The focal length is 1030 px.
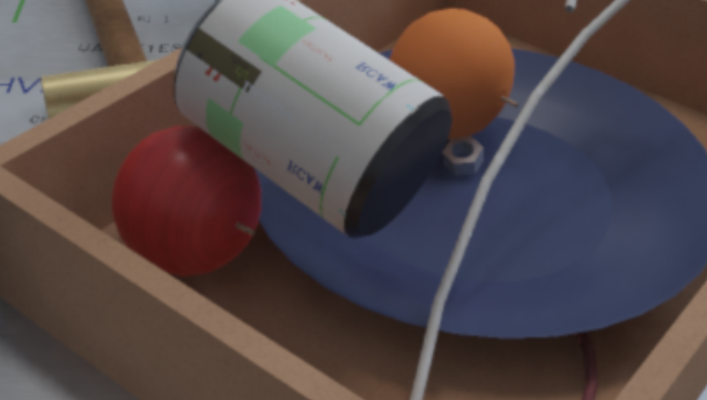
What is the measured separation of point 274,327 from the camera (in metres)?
0.491

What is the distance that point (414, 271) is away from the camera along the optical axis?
1.676ft

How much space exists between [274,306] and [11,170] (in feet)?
0.460

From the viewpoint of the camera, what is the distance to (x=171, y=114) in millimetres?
544

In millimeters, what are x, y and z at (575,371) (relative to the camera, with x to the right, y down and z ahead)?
(102, 79, 482)

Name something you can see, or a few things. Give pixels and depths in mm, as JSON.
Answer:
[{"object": "nut", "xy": [459, 149], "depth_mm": 580}]

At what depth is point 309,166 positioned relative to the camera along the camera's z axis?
434 millimetres

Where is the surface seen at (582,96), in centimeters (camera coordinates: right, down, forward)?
(13.5, -6.1, 61.9)

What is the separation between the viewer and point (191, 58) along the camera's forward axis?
1.483 feet

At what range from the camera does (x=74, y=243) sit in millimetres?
422

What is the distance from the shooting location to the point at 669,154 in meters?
0.574

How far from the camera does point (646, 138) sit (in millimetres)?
587

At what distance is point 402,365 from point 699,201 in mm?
184
